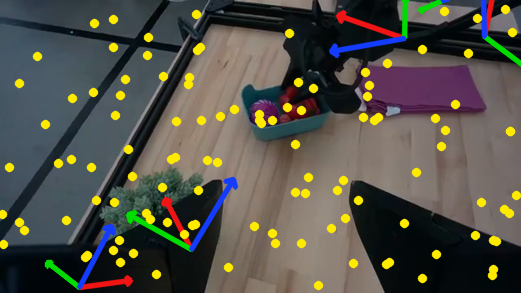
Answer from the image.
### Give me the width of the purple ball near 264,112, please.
5.2 centimeters wide.

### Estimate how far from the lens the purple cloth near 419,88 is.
Around 52.2 centimeters.

